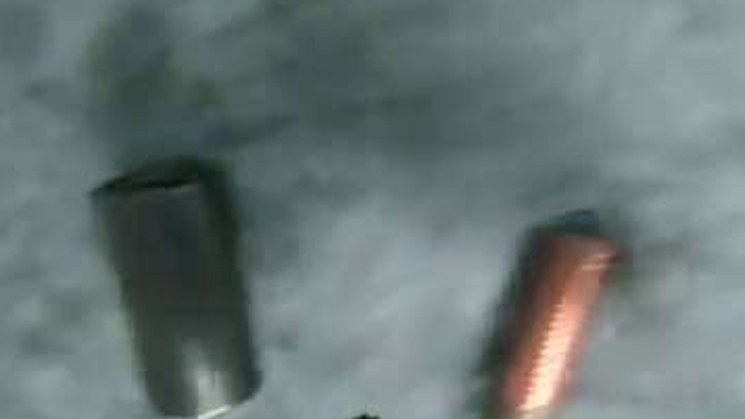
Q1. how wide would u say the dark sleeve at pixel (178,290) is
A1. 1.7 centimeters

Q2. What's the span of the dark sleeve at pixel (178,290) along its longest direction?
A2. 3.7 centimeters

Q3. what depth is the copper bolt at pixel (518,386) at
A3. 13.8 centimeters

